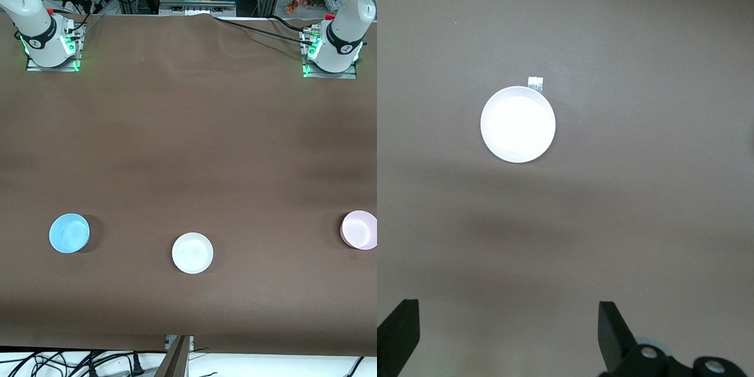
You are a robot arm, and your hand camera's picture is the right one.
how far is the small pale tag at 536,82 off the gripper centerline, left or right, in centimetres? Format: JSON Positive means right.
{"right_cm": 2.2}
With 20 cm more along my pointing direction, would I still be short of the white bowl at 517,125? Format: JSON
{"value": true}
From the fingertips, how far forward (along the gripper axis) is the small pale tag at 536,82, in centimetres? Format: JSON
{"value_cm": 36.6}
